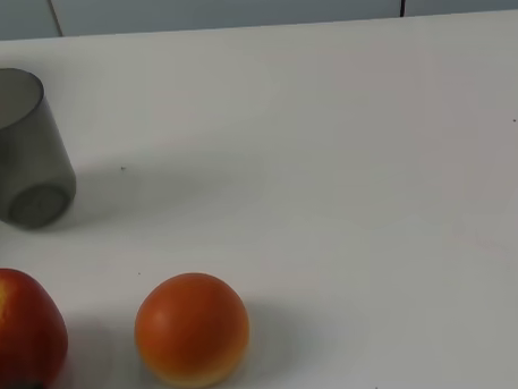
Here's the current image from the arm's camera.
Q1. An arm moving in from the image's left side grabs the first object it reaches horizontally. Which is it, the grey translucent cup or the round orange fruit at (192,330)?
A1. The grey translucent cup

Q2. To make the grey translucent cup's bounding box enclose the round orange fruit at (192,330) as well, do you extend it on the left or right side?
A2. Right

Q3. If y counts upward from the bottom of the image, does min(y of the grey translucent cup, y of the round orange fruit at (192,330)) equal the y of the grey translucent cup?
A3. No

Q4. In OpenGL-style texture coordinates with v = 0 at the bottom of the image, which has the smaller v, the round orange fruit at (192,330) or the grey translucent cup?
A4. The round orange fruit

